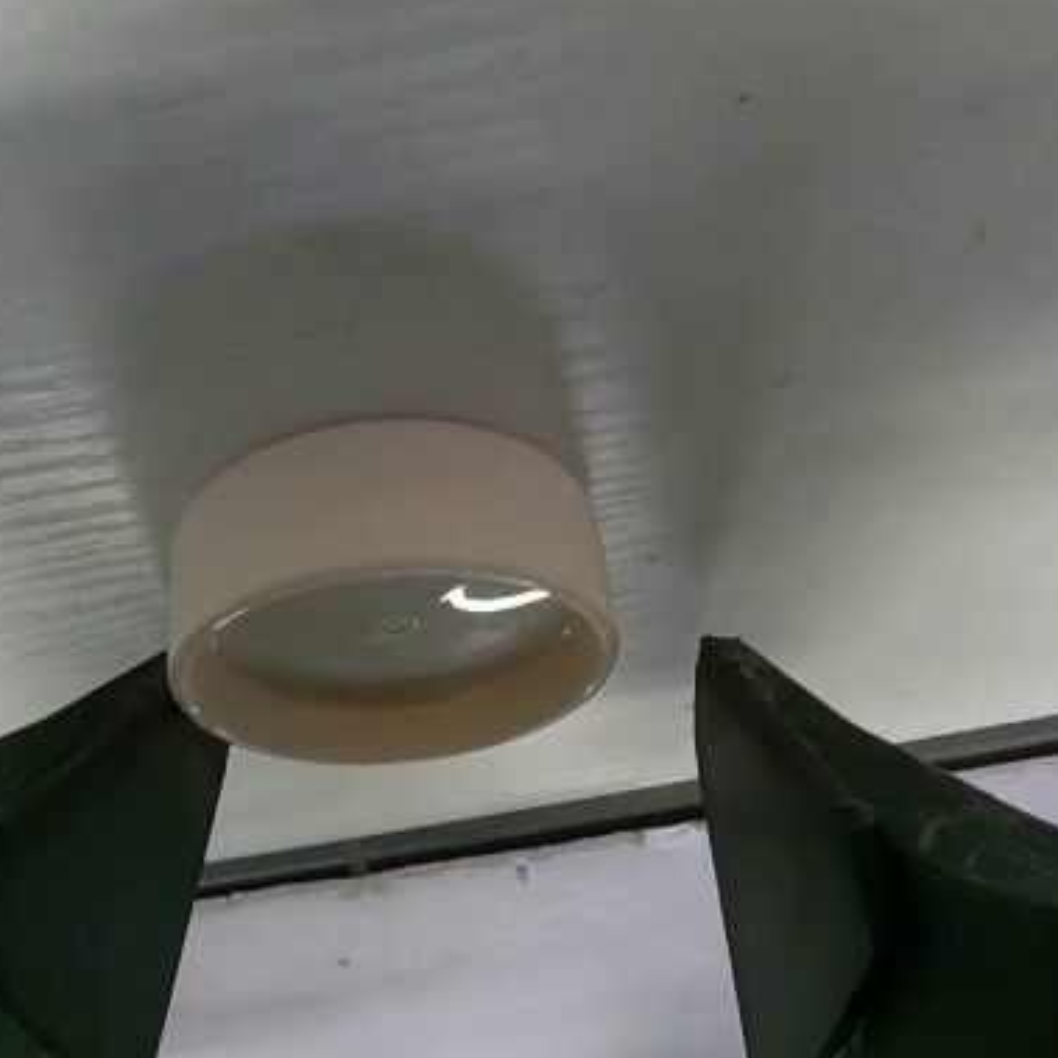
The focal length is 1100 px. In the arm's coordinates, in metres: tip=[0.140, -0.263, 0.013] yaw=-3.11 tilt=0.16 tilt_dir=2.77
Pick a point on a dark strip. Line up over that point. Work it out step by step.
Dark strip: pixel (1053, 735)
Where the gripper would land: (455, 656)
Gap right in the image ≈ 0.116 m
Gap up in the image ≈ -0.066 m
Image right, in the arm's axes = (cos(yaw), sin(yaw)) = (cos(-3.11), sin(-3.11)) = (-1.000, -0.032)
Image up, in the arm's axes = (-sin(yaw), cos(yaw)) = (0.032, -1.000)
Move = gap right × image right + gap up × image up = 0.116 × (-1.000, -0.032) + (-0.066) × (0.032, -1.000) = (-0.118, 0.062) m
New position = tip + move = (0.140, -0.263) + (-0.118, 0.062) = (0.022, -0.201) m
Distance to move = √((-0.118)² + 0.062²) = 0.133 m
Lined up to begin with (within 0.02 m)? 0.133 ≥ 0.02, so no
